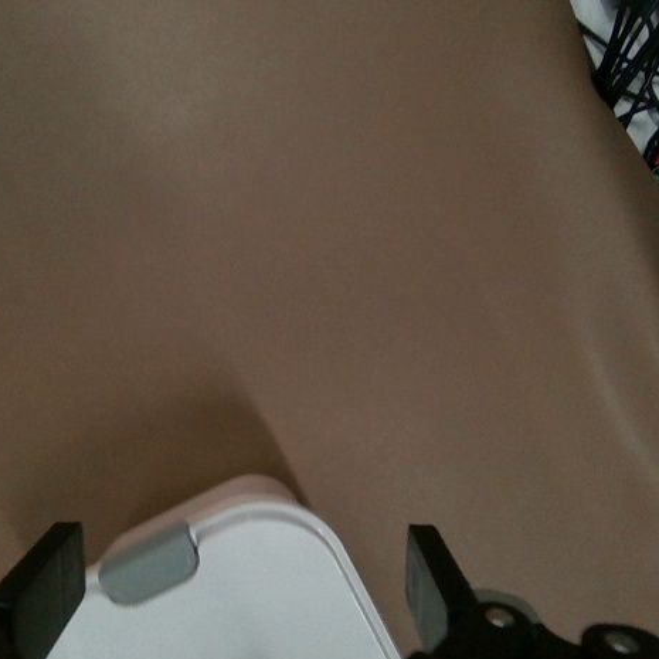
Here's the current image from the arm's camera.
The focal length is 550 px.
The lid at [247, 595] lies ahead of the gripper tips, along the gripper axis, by 19.3cm.
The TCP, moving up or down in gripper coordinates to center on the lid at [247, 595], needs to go 12.3cm down.
